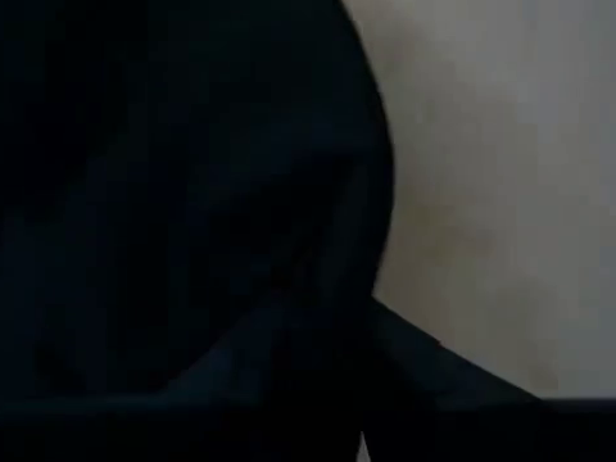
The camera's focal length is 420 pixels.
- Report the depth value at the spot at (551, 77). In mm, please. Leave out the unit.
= 242
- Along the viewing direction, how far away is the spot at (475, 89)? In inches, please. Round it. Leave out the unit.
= 10
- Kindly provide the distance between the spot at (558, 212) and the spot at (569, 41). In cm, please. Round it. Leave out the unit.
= 10
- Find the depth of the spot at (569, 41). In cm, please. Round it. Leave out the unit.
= 24
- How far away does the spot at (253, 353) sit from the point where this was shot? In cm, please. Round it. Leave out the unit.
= 7
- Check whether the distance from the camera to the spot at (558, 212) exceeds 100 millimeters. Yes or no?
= yes
